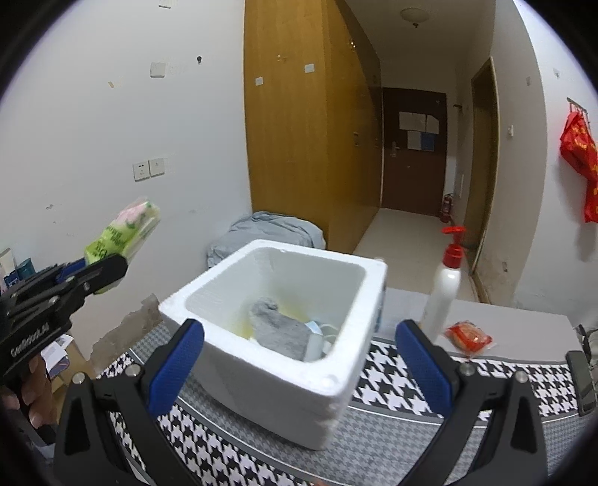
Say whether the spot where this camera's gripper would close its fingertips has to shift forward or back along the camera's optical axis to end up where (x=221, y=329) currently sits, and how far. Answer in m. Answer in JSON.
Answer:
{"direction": "forward", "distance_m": 0.034}

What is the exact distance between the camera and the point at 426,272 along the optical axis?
1.864 meters

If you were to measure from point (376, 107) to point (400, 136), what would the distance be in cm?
82.5

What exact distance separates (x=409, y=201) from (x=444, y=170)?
2.699 feet

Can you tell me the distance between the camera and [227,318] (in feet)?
0.851

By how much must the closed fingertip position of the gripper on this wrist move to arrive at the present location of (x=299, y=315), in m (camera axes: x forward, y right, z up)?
(0.191, 0.000, -0.051)

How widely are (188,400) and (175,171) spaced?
111.0cm

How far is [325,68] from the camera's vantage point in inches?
39.29

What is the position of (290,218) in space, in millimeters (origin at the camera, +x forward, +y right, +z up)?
(1503, -59, 236)

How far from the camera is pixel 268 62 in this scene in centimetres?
109.2

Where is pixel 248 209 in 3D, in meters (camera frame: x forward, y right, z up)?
(1.635, -0.373, 0.332)

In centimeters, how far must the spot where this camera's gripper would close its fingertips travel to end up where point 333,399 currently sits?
5.7

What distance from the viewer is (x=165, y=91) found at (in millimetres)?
782

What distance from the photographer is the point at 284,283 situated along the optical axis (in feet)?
1.019

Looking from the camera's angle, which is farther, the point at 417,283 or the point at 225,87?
the point at 417,283

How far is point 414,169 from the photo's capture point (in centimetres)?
313.9

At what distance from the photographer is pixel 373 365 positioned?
30.2 centimetres

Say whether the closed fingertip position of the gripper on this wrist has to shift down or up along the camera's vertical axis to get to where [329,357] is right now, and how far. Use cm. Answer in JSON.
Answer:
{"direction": "down", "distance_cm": 3.2}

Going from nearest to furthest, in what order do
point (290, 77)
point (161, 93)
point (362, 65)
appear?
point (161, 93), point (290, 77), point (362, 65)

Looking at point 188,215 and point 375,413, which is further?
point 188,215

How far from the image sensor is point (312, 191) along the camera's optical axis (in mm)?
1396

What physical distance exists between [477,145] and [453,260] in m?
2.606

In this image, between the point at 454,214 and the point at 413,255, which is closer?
the point at 413,255

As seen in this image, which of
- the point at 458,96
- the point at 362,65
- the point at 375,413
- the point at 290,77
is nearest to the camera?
the point at 375,413

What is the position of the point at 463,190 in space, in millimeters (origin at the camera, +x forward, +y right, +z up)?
(2325, 2120, 831)

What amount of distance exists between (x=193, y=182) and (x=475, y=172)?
272.3 cm

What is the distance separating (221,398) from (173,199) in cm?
109.7
